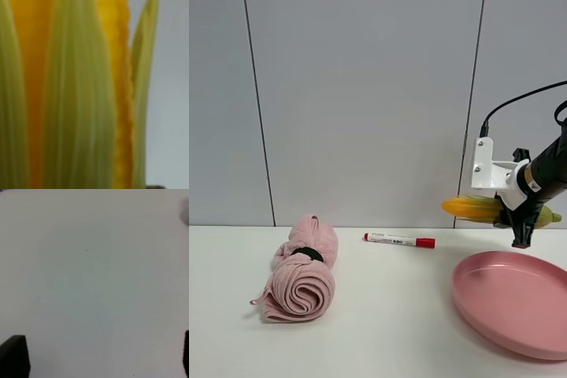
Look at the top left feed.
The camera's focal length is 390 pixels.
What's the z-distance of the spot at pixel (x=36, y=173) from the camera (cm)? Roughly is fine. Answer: 8 cm
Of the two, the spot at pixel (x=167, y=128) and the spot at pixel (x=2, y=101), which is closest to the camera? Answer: the spot at pixel (x=2, y=101)
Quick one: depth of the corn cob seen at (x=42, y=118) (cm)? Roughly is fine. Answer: 8 cm
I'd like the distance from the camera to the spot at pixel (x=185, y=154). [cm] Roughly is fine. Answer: 39 cm
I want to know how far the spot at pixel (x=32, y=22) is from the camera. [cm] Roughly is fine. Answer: 8 cm
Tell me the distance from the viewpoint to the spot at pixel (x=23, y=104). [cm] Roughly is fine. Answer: 8 cm
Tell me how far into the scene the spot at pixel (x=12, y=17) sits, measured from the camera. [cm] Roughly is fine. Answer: 8 cm
